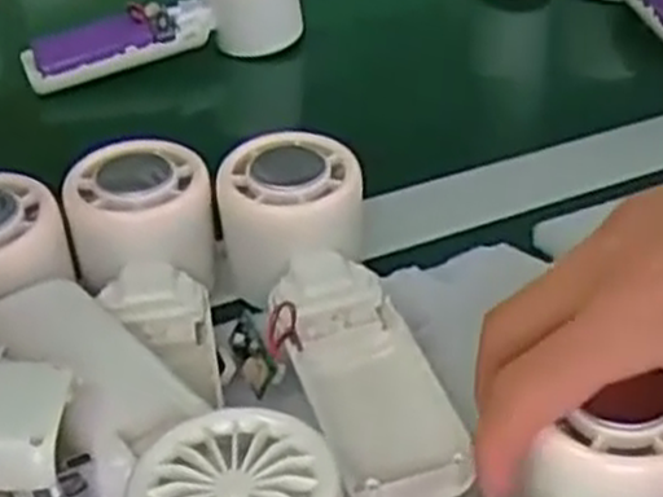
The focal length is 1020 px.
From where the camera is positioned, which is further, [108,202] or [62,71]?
[62,71]

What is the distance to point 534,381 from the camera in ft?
0.883

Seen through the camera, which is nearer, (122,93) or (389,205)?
(389,205)

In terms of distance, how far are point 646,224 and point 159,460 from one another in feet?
0.463

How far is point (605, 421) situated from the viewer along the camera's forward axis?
10.84 inches

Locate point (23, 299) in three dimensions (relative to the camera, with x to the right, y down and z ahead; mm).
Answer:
(-106, 18, 352)

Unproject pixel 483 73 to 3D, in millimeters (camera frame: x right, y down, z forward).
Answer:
(99, -114, 658)

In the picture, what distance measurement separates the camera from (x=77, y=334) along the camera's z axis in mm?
339

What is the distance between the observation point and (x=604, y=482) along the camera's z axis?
0.890 ft

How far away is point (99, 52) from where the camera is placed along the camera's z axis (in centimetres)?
57.5

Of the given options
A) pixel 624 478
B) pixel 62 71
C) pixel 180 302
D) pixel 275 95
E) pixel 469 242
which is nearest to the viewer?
pixel 624 478

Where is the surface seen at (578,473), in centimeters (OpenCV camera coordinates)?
(6.6, 6.0, 27.4)

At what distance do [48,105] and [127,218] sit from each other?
220 millimetres

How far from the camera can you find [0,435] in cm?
27.9

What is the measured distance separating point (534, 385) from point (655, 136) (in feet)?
0.926

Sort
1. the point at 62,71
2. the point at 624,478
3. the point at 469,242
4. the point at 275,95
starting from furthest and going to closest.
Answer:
the point at 275,95 > the point at 62,71 > the point at 469,242 > the point at 624,478

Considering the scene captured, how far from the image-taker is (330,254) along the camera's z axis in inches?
15.20

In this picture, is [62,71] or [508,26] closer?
[62,71]

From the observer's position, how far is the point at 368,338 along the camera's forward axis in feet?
1.223

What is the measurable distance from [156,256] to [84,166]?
5.1 cm

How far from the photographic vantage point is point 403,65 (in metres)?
0.643

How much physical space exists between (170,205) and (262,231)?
1.42 inches

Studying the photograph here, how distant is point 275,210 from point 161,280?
4.9cm
